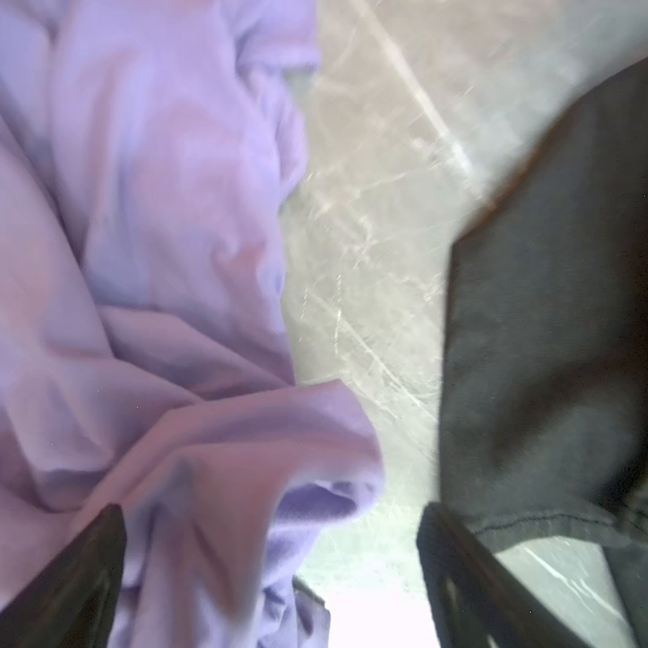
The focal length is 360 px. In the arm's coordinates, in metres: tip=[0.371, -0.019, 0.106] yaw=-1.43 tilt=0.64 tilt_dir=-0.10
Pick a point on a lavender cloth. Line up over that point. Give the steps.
Lavender cloth: at (99, 302)
Where the gripper would land: (266, 510)
Error right in the picture ~ -0.063 m
Error up in the picture ~ 0.064 m
Picture right, in the arm's axes = (cos(yaw), sin(yaw)) = (cos(-1.43), sin(-1.43)) = (0.140, -0.990)
Picture up, in the arm's axes = (-sin(yaw), cos(yaw)) = (0.990, 0.140)
Move = error right * picture right + error up * picture up = -0.063 * (0.140, -0.990) + 0.064 * (0.990, 0.140) = (0.055, 0.071) m
Goal = tip + move = (0.371, -0.019) + (0.055, 0.071) = (0.426, 0.052) m
Distance to move = sqrt(0.055**2 + 0.071**2) = 0.090 m
Lined up before the move (within 0.02 m)? 0.090 >= 0.02, so no
